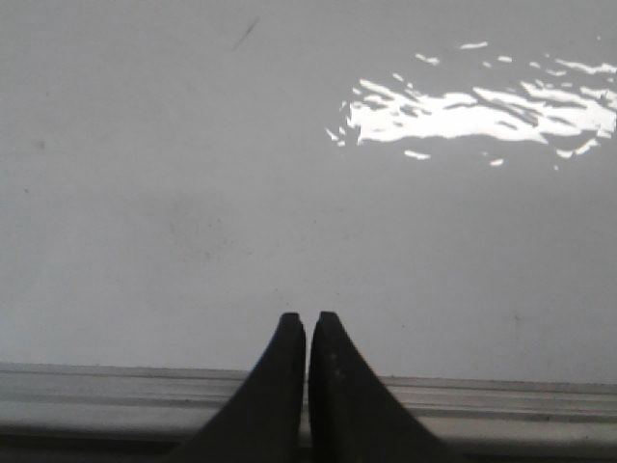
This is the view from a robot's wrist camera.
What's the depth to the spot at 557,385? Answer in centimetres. I'd say 15.8cm.
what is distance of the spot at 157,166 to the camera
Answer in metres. About 0.172m from the camera.
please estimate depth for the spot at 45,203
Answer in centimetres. Looks like 17.0cm.
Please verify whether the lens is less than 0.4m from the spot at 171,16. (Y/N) Y
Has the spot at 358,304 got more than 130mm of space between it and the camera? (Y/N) Y
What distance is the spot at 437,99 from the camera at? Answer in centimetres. About 17.6cm.
